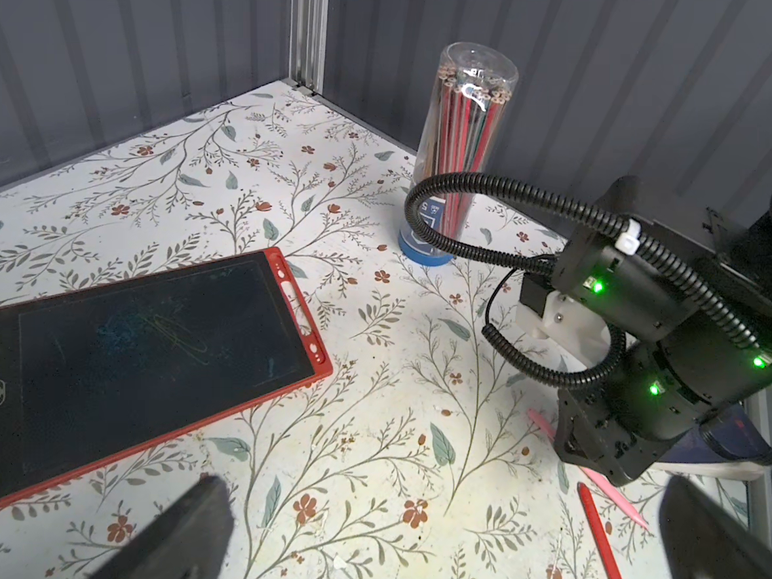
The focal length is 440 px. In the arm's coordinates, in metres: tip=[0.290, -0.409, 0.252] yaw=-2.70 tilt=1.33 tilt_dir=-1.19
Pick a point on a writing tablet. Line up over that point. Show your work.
Writing tablet: at (103, 369)
Where the gripper would land: below the picture
Error right in the picture ≈ -0.199 m
Error up in the picture ≈ 0.148 m
Picture right, in the arm's axes = (cos(yaw), sin(yaw)) = (cos(-2.70), sin(-2.70)) = (-0.904, -0.427)
Picture up, in the arm's axes = (-sin(yaw), cos(yaw)) = (0.427, -0.904)
Move = error right · picture right + error up · picture up = -0.199 · (-0.904, -0.427) + 0.148 · (0.427, -0.904) = (0.243, -0.049) m
Target = tip + move = (0.290, -0.409) + (0.243, -0.049) = (0.533, -0.458) m
Distance to move = √(0.243² + (-0.049)²) = 0.248 m
Lined up before moving (within 0.02 m)? 0.248 ≥ 0.02, so no
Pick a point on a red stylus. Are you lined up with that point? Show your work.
Red stylus: at (584, 492)
Where the gripper would land: below the picture
Error right in the picture ≈ 0.169 m
Error up in the picture ≈ 0.106 m
Picture right, in the arm's axes = (cos(yaw), sin(yaw)) = (cos(-2.70), sin(-2.70)) = (-0.904, -0.427)
Picture up, in the arm's axes = (-sin(yaw), cos(yaw)) = (0.427, -0.904)
Move = error right · picture right + error up · picture up = 0.169 · (-0.904, -0.427) + 0.106 · (0.427, -0.904) = (-0.108, -0.168) m
Target = tip + move = (0.290, -0.409) + (-0.108, -0.168) = (0.182, -0.577) m
Distance to move = √((-0.108)² + (-0.168)²) = 0.200 m
Lined up (within 0.02 m)? 0.200 ≥ 0.02, so no
